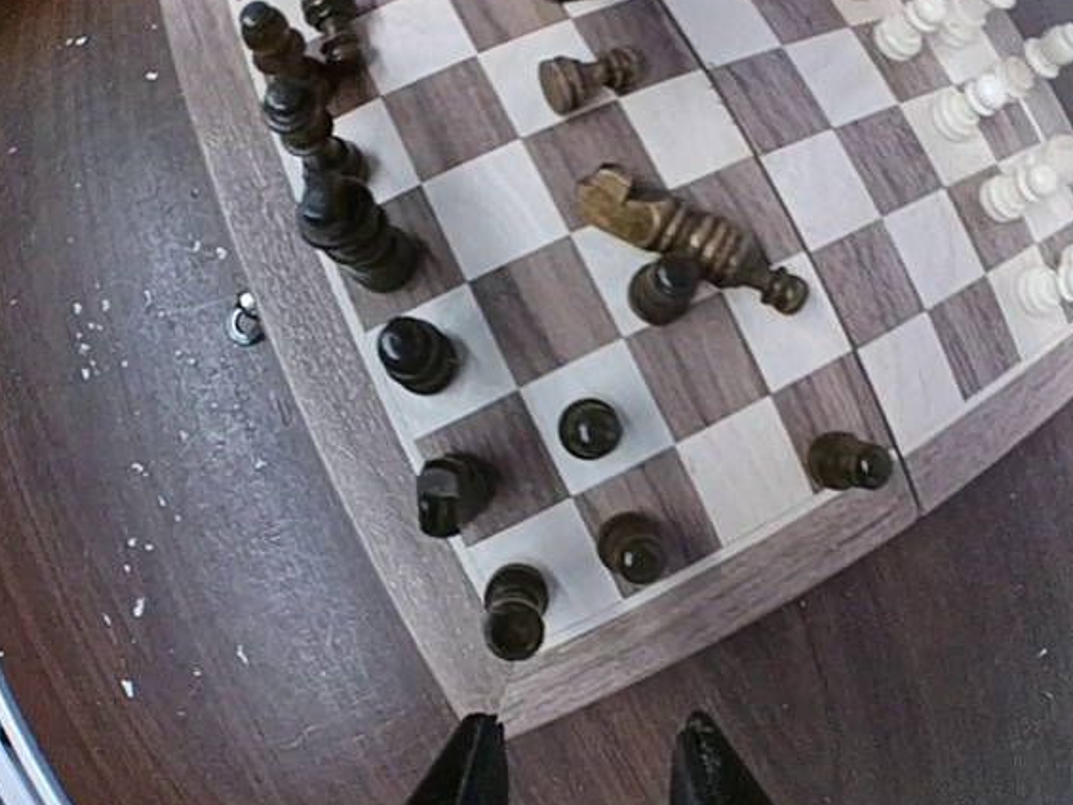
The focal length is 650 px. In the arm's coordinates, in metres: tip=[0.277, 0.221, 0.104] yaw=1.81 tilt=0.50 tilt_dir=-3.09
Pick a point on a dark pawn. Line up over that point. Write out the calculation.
Dark pawn: at (419, 356)
Where the gripper would land: (561, 625)
Offset right in the picture: about -0.029 m
Offset up in the picture: about 0.065 m
Picture right, in the arm's axes = (cos(yaw), sin(yaw)) = (cos(1.81), sin(1.81)) = (-0.237, 0.972)
Picture up, in the arm's axes = (-sin(yaw), cos(yaw)) = (-0.972, -0.237)
Move = offset right * picture right + offset up * picture up = -0.029 * (-0.237, 0.972) + 0.065 * (-0.972, -0.237) = (-0.056, -0.044) m
Target = tip + move = (0.277, 0.221) + (-0.056, -0.044) = (0.221, 0.177) m
Distance to move = sqrt((-0.056)^2 + (-0.044)^2) = 0.071 m
Lined up already (within 0.02 m)? 0.071 >= 0.02, so no
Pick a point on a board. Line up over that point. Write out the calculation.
Board: at (769, 113)
Where the gripper would land: (561, 625)
Offset right in the picture: about 0.062 m
Offset up in the picture: about 0.142 m
Picture right, in the arm's axes = (cos(yaw), sin(yaw)) = (cos(1.81), sin(1.81)) = (-0.237, 0.972)
Picture up, in the arm's axes = (-sin(yaw), cos(yaw)) = (-0.972, -0.237)
Move = offset right * picture right + offset up * picture up = 0.062 * (-0.237, 0.972) + 0.142 * (-0.972, -0.237) = (-0.153, 0.027) m
Target = tip + move = (0.277, 0.221) + (-0.153, 0.027) = (0.124, 0.248) m
Distance to move = sqrt((-0.153)^2 + 0.027^2) = 0.155 m
Lined up already (within 0.02 m)? 0.155 >= 0.02, so no
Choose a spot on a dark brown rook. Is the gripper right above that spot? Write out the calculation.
Dark brown rook: at (571, 80)
Where the gripper would land: (561, 625)
Offset right in the picture: about 0.003 m
Offset up in the picture: about 0.140 m
Picture right, in the arm's axes = (cos(yaw), sin(yaw)) = (cos(1.81), sin(1.81)) = (-0.237, 0.972)
Picture up, in the arm's axes = (-sin(yaw), cos(yaw)) = (-0.972, -0.237)
Move = offset right * picture right + offset up * picture up = 0.003 * (-0.237, 0.972) + 0.140 * (-0.972, -0.237) = (-0.137, -0.030) m
Target = tip + move = (0.277, 0.221) + (-0.137, -0.030) = (0.140, 0.191) m
Distance to move = sqrt((-0.137)^2 + (-0.030)^2) = 0.140 m
Lined up (within 0.02 m)? 0.140 >= 0.02, so no
